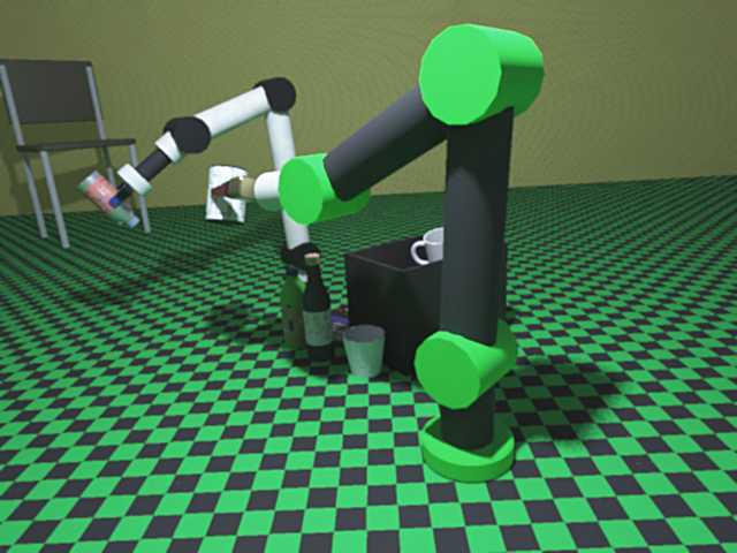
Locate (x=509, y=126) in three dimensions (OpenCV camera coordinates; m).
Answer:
(0.166, -0.177, 0.604)

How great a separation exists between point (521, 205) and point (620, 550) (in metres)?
2.28

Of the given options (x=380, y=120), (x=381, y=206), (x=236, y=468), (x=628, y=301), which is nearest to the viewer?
(x=380, y=120)

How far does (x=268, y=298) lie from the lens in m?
1.52

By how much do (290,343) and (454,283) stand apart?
605 mm

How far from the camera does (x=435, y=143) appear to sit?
0.67 meters

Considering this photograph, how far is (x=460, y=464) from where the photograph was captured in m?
0.71

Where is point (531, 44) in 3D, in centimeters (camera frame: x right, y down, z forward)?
(19.4, -27.6, 60.9)

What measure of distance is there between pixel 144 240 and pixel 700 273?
2.24 meters

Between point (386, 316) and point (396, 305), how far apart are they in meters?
0.05

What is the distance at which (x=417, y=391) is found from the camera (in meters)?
0.97

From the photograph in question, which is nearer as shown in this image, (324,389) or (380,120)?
(380,120)

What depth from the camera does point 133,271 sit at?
6.234 feet

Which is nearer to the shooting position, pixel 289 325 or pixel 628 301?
pixel 289 325

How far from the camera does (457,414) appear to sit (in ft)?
2.37

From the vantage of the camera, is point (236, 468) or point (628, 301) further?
point (628, 301)

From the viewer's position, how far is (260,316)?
138.7 cm

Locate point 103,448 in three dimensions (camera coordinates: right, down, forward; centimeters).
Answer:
(-44.1, 28.6, 84.9)

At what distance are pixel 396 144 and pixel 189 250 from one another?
1691 mm

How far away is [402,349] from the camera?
1011 millimetres

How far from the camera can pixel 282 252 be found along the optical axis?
60.94 inches

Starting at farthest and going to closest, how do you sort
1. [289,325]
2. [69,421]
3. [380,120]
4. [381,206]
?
[381,206], [289,325], [69,421], [380,120]

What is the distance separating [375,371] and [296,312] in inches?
9.47
